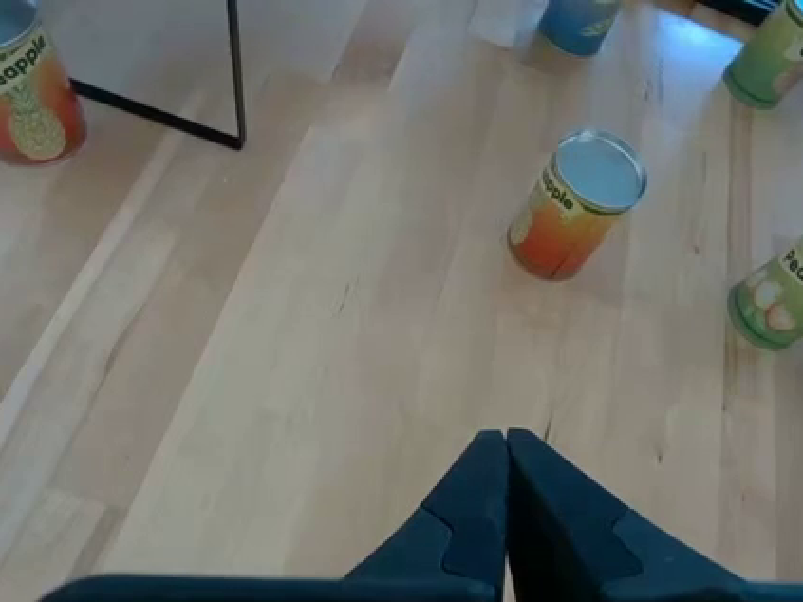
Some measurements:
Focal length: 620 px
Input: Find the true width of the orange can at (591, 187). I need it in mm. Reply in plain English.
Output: I'd estimate 59mm.
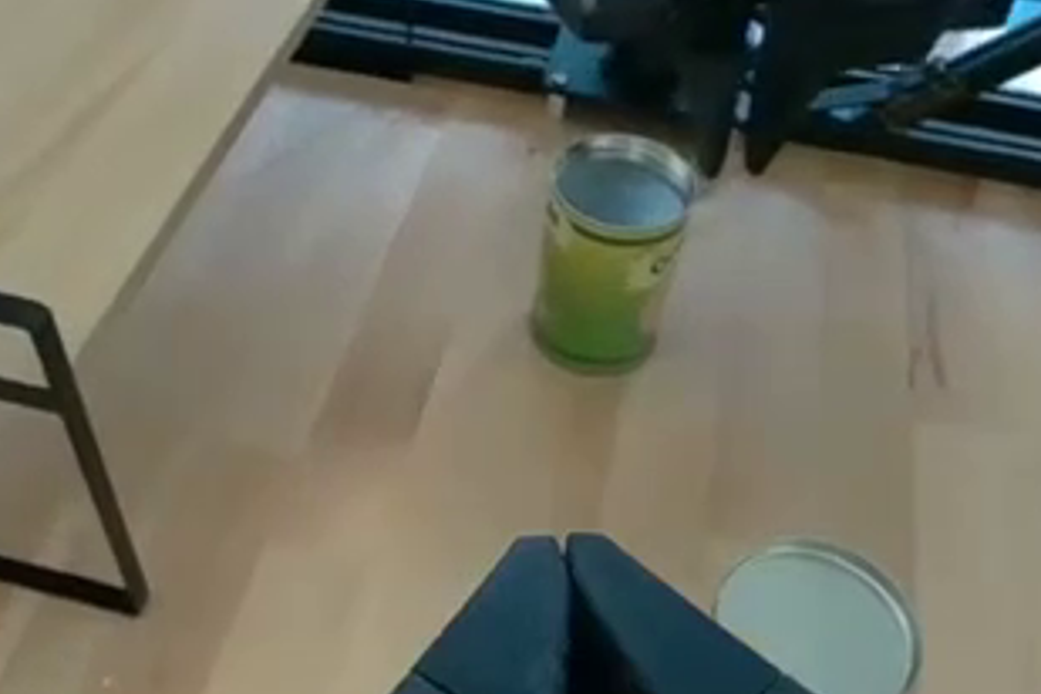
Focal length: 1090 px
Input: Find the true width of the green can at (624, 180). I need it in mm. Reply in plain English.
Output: I'd estimate 61mm.
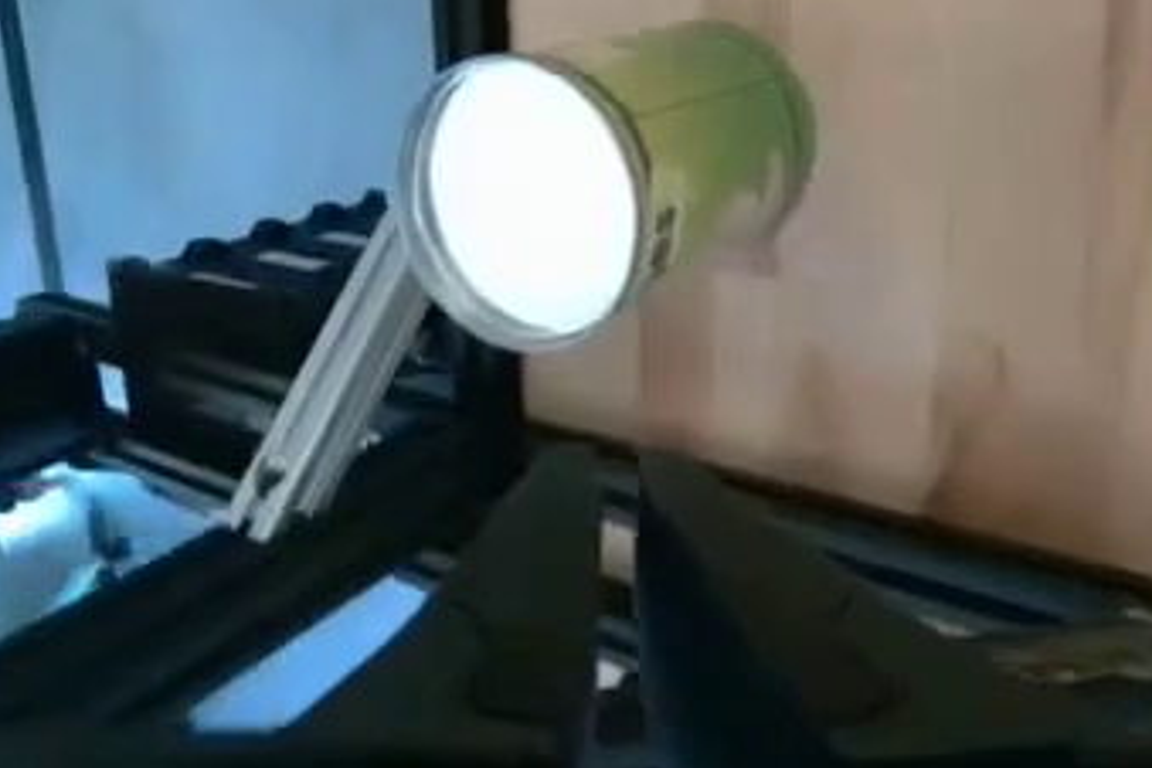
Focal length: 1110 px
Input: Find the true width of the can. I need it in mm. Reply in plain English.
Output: I'd estimate 60mm.
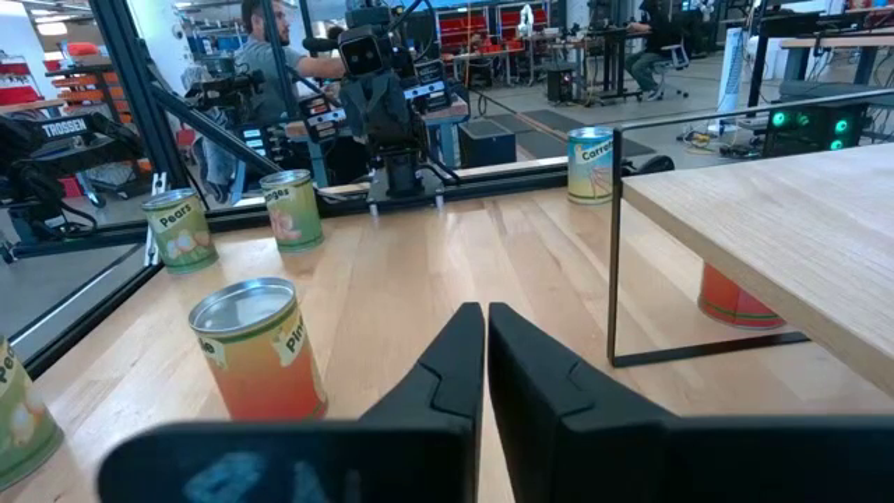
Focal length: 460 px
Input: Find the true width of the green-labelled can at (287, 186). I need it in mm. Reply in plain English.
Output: I'd estimate 63mm.
